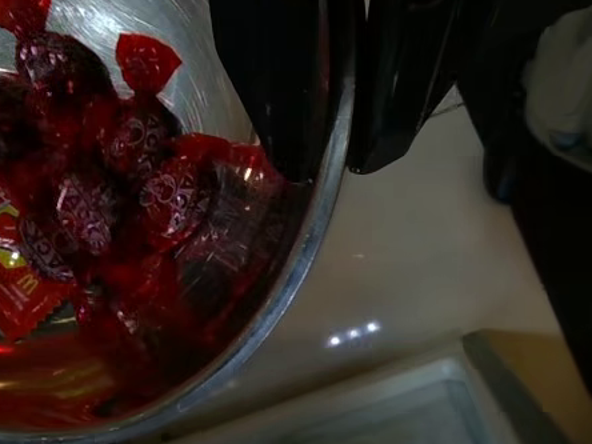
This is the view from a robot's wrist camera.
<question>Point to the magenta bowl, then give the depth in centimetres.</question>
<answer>Not in this picture</answer>
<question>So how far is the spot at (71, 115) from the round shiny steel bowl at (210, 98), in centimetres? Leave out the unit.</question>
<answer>3.7</answer>
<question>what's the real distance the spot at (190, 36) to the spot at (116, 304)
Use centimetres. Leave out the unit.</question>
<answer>7.3</answer>
